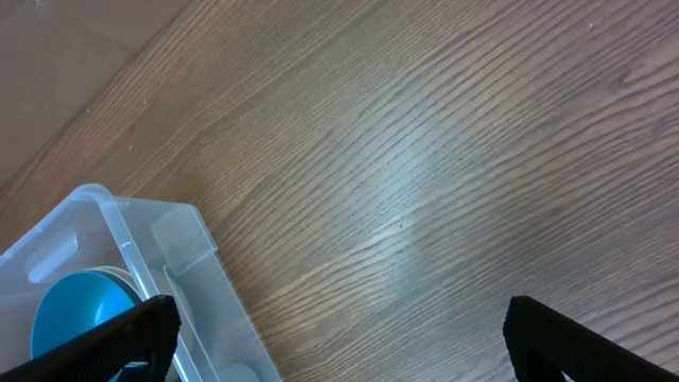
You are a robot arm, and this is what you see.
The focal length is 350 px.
Tell me the along-axis distance from the gripper's tips to the container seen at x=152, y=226.
25.3 centimeters.

Which side of the fingers is the container on, and how far over?
20.4 centimeters to the left.

